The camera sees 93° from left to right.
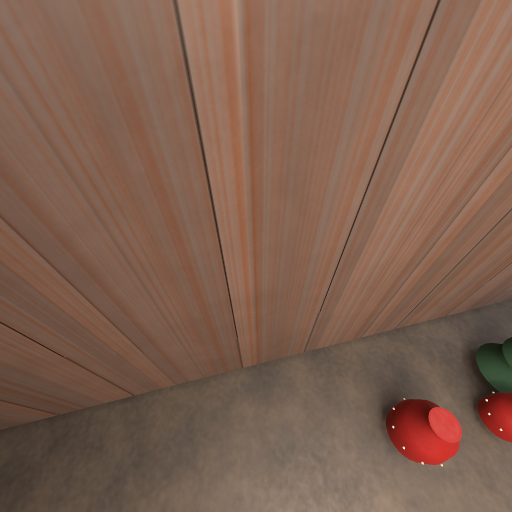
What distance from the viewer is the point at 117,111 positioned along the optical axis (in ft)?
2.184

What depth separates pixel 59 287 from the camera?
109.9 centimetres

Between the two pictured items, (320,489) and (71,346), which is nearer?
(71,346)

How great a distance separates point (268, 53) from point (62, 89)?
0.540m

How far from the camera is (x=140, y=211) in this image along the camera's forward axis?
91.0 cm

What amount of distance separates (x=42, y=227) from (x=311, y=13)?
1078 mm

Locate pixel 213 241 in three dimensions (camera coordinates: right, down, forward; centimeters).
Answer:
(-19.7, -6.7, 111.2)

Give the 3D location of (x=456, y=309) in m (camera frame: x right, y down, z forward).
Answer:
(2.371, 0.633, 2.832)

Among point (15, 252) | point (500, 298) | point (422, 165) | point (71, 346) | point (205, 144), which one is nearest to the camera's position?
point (205, 144)

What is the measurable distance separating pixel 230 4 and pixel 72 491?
3.226 meters

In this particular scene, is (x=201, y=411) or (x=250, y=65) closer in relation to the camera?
(x=250, y=65)

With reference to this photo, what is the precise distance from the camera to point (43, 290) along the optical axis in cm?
108.9

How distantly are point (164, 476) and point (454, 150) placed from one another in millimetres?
2997

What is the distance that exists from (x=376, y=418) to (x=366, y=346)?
0.686 metres

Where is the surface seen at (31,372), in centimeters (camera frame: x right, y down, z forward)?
(-150.2, 78.0, 160.3)

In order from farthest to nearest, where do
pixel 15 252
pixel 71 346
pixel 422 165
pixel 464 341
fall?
pixel 464 341 > pixel 71 346 > pixel 422 165 > pixel 15 252

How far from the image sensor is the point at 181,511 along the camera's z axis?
6.164 feet

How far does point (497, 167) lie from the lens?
1.193 metres

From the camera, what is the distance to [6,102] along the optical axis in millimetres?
599

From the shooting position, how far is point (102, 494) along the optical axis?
194.9cm

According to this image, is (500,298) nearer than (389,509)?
No

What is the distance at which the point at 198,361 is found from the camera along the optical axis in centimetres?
214.7

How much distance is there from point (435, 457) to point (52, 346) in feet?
8.846
